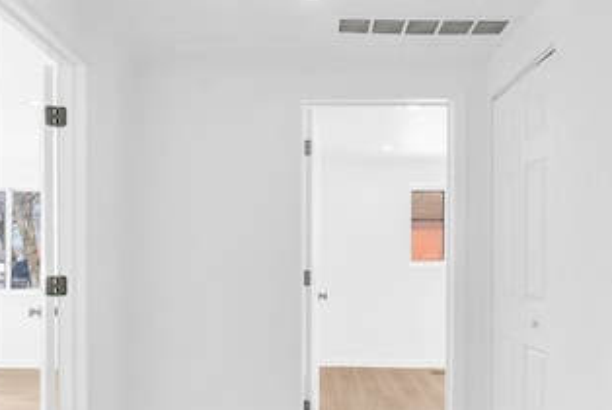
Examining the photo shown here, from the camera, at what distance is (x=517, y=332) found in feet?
9.57

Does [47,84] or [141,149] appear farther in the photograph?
[141,149]

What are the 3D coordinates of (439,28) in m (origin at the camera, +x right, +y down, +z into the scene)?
(0.65, -0.85, 3.05)

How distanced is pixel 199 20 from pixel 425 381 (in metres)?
4.35

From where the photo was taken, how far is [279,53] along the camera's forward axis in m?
3.44

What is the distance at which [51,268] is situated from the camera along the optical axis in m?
2.68

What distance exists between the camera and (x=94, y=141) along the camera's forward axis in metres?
2.86

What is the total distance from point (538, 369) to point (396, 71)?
70.2 inches

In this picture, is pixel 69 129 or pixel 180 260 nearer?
pixel 69 129

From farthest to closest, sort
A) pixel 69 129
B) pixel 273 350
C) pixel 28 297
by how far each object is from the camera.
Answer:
pixel 28 297
pixel 273 350
pixel 69 129

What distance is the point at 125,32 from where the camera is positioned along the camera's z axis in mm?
3173

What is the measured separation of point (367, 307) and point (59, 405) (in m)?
4.61

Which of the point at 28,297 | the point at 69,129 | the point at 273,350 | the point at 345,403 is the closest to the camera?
the point at 69,129

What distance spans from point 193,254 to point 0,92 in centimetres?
268

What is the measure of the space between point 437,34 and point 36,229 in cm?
517

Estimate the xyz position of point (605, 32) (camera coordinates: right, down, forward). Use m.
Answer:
(0.99, -0.56, 2.07)

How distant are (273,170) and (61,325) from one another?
141 centimetres

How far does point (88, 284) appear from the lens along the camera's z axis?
8.94ft

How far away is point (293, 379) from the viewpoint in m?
3.34

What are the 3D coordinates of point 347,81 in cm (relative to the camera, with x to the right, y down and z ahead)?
(24, -68, 351)

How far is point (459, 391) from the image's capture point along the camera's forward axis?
10.7ft

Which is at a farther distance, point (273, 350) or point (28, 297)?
point (28, 297)

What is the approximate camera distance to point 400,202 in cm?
695
